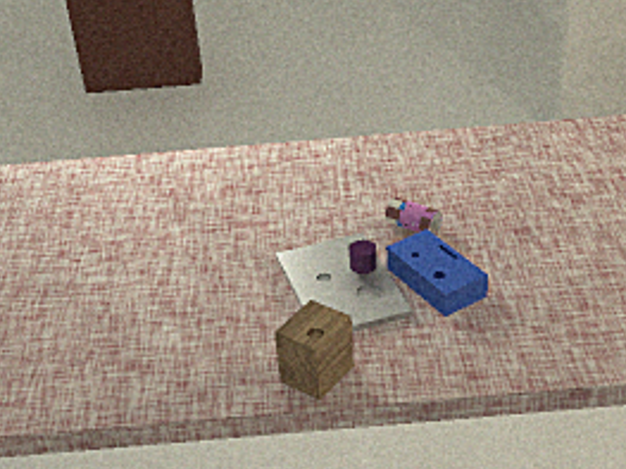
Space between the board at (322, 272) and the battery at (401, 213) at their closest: 3.5 cm
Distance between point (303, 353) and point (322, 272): 19.6 cm
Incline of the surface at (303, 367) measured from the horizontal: 90 degrees
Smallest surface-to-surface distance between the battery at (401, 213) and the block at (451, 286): 1.7 cm
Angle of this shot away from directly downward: 55 degrees
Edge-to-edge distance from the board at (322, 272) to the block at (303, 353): 1.2 cm
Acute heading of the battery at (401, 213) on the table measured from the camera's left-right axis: 35 degrees
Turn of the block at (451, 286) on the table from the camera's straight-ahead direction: 30 degrees
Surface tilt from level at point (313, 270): 2 degrees
